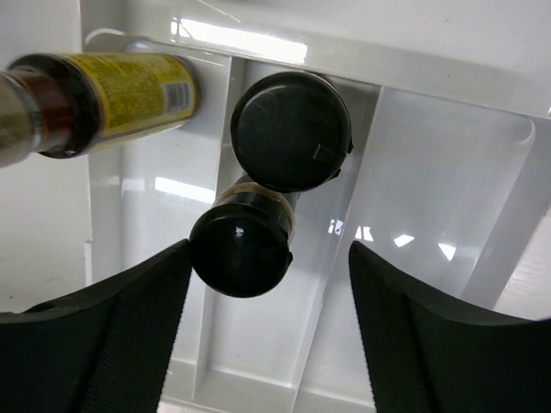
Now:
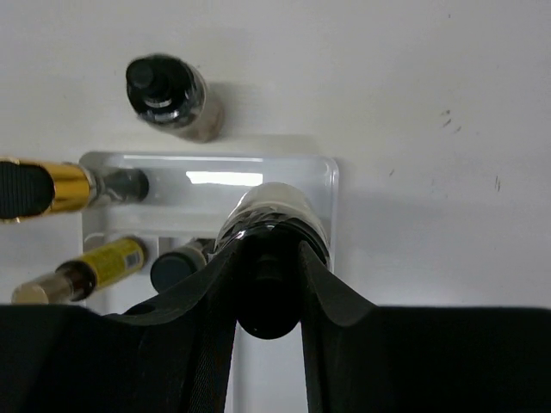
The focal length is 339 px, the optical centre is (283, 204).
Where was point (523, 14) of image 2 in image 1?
out of view
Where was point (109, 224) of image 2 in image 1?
[135, 23]
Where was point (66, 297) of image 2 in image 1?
[18, 143]
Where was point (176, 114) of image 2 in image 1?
out of view
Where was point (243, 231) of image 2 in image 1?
moved
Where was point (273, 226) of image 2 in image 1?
moved
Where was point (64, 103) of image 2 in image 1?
out of view
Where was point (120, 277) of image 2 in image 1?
[154, 125]
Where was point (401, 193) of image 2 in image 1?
out of view
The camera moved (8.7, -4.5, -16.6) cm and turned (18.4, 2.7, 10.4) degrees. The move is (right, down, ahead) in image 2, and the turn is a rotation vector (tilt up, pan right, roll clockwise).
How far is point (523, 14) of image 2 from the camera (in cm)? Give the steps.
Same point in image 1: out of view, so can't triangulate
Depth by eye ≈ 36.0 cm
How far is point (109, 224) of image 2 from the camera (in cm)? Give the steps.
Same point in image 1: (135, 23)
Lens distortion: small
Without the rotation = (135, 23) rotated by (-18.4, -2.7, -10.4) degrees = (112, 171)
Shift in y = 171 − 224 = -53 px
Pixels from centre = 171 − 204 = -33 px
Depth = (focal length × move down − pixels from centre × move ahead) / shift = (339 × (-4.5) − (-33) × (-16.6)) / (-53) = (-1525.5 − 547.8) / (-53) = -2073.3 / (-53) = 39.1 cm
